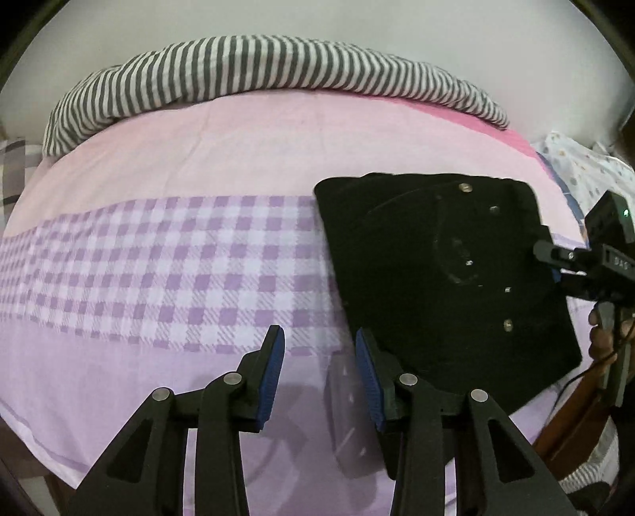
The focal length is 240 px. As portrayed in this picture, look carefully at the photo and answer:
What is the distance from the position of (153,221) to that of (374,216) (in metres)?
0.193

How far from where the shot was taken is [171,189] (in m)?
0.201

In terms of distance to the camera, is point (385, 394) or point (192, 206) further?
point (192, 206)

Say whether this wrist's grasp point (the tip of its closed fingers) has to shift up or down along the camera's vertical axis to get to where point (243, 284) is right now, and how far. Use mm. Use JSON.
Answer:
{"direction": "up", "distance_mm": 22}

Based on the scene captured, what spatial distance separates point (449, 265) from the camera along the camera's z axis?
5.81 inches

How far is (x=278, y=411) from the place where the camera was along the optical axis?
138 mm

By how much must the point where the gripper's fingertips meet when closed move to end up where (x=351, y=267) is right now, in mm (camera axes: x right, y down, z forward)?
(24, -35, 38)

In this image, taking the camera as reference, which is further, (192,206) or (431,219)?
(192,206)

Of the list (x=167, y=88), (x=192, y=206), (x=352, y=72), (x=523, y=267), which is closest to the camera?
(x=523, y=267)

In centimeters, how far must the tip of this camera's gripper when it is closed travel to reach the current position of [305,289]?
5.2

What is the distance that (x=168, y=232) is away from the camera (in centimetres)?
18.2

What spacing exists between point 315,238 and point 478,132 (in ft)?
1.454

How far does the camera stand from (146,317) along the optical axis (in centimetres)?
14.9

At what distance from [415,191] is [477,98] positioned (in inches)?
17.25

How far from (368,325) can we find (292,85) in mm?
363

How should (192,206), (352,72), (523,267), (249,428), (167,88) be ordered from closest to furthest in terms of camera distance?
(249,428) < (523,267) < (192,206) < (167,88) < (352,72)

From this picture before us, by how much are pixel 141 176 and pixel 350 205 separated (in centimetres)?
22.9

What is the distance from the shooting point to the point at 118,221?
0.179 metres

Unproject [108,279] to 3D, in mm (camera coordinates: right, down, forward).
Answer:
(-182, 10, 154)

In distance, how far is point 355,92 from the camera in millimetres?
335

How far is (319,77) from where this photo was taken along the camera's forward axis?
290 millimetres

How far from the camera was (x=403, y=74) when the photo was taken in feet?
0.994

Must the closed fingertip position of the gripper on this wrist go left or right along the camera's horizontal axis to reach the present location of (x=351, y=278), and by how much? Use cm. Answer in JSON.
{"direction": "right", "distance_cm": 2.4}

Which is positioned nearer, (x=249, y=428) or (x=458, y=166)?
(x=249, y=428)

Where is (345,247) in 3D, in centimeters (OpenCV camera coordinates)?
(2.0, -1.4, 17.6)

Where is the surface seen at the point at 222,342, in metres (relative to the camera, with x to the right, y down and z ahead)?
(-0.065, 0.051, 0.152)

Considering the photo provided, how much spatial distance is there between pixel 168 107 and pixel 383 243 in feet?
1.191
